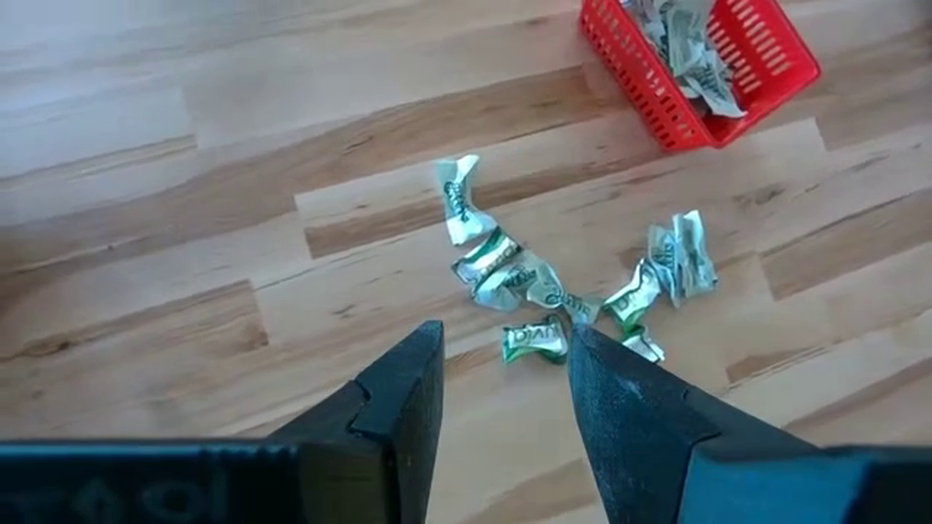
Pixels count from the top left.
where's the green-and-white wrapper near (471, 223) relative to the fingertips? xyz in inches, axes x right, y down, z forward [-0.4, -1.9, 8.3]
